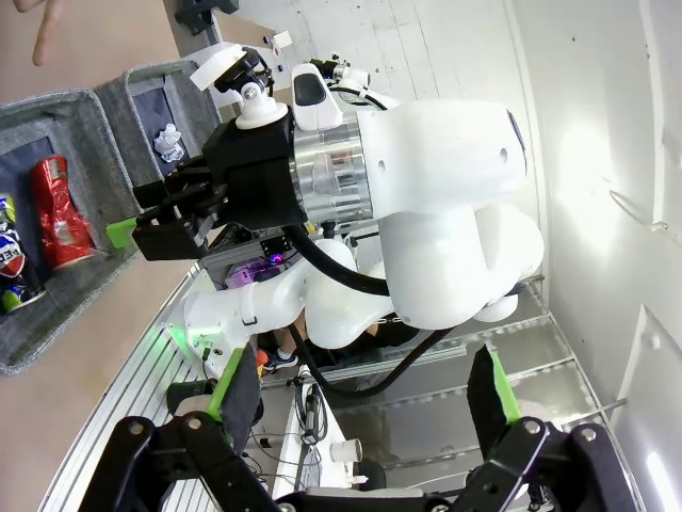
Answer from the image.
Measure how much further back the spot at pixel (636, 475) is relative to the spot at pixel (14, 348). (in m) The offset in depth of the spot at pixel (636, 475) relative to the spot at pixel (14, 348) is 1.74 m.
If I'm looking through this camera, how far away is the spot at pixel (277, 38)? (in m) From the lens, the spot at pixel (277, 38) is about 2.27 m away.
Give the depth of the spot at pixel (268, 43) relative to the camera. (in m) The spot at pixel (268, 43) sits 2.15 m from the camera.
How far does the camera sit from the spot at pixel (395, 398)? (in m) The spot at pixel (395, 398) has a depth from the camera of 3.36 m.
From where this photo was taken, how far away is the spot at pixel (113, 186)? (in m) In this image, the depth of the spot at pixel (113, 186) is roughly 0.43 m.
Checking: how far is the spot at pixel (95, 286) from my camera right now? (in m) The distance between the lens and the spot at pixel (95, 286) is 0.40 m.
